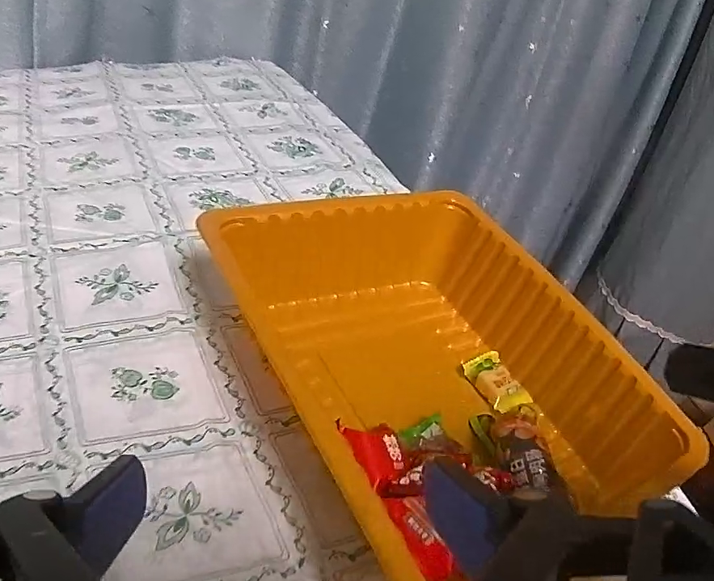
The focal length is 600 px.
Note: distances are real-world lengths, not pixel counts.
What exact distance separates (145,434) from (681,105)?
1.235m

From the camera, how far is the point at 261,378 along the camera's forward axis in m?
0.354

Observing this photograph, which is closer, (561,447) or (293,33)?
(561,447)

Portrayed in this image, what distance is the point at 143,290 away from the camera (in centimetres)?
38.3

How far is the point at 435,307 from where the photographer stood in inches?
17.62

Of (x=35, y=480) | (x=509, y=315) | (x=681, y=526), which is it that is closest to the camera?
(x=681, y=526)

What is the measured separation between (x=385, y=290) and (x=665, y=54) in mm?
1059

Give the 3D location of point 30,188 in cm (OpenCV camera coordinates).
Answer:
(-26.4, -8.6, 43.9)

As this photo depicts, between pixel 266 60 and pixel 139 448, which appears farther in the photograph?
pixel 266 60

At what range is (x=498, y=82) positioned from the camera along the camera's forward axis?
115.5cm

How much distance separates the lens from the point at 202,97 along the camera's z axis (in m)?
0.650

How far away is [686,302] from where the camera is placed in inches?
48.21

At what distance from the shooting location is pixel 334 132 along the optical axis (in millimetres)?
650

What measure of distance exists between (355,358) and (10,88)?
1.717 feet

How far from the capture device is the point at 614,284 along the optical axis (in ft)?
4.317

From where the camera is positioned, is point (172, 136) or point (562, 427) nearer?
point (562, 427)

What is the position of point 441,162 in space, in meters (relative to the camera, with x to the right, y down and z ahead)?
(0.150, -0.226, 1.049)

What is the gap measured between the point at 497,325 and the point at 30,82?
1.903 feet

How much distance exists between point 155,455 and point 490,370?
0.217 m

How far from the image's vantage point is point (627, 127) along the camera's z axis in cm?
122.9

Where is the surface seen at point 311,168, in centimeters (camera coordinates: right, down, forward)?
(-4.1, -11.5, 56.3)

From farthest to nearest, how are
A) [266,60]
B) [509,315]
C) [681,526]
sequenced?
[266,60], [509,315], [681,526]

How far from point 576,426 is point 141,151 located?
43.2 centimetres
